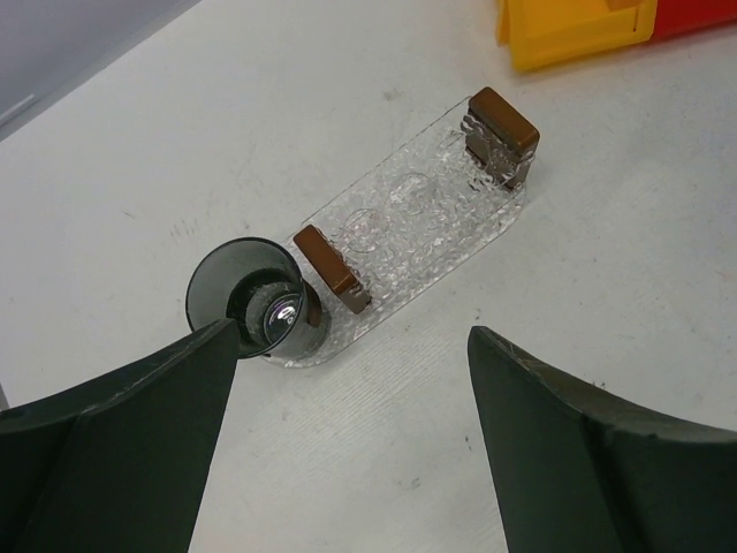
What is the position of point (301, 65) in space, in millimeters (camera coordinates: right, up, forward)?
(-69, 230, 479)

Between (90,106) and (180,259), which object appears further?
(90,106)

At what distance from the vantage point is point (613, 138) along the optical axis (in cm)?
40.0

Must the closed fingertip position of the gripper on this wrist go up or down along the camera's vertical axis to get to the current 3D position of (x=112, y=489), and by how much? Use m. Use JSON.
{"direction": "down", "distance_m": 0.019}

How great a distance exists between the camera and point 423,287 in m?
0.393

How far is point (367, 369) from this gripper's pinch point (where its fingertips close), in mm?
241

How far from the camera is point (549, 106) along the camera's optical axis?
1.373 ft

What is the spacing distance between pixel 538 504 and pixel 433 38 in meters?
0.474

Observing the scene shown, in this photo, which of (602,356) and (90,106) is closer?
(602,356)

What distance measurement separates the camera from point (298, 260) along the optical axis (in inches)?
16.51

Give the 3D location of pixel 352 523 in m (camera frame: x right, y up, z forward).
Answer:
(-0.010, -0.191, 0.355)

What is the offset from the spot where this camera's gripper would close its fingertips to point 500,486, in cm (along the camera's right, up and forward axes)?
(3.9, -3.5, -3.6)

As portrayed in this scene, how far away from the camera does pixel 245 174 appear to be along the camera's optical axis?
45.4cm

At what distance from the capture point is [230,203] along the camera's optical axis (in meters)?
0.449

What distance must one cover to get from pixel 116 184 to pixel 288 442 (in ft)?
1.071

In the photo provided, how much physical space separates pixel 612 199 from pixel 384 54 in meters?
0.265

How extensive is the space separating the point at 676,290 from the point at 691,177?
101mm

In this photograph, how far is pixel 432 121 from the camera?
0.435 m

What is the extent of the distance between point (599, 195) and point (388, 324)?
0.214 metres

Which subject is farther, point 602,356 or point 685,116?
point 685,116

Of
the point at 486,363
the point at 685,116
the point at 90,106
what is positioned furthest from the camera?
the point at 90,106

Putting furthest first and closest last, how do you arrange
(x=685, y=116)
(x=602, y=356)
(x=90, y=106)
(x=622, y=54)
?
(x=90, y=106) → (x=622, y=54) → (x=685, y=116) → (x=602, y=356)

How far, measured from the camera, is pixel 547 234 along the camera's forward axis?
38.8 centimetres

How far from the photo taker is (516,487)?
100 millimetres

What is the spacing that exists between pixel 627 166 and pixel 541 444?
386 millimetres

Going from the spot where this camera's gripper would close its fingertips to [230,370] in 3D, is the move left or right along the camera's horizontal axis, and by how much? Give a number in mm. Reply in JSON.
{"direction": "left", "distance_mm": 38}

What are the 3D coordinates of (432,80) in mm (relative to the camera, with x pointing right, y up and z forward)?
(66, 200, 447)
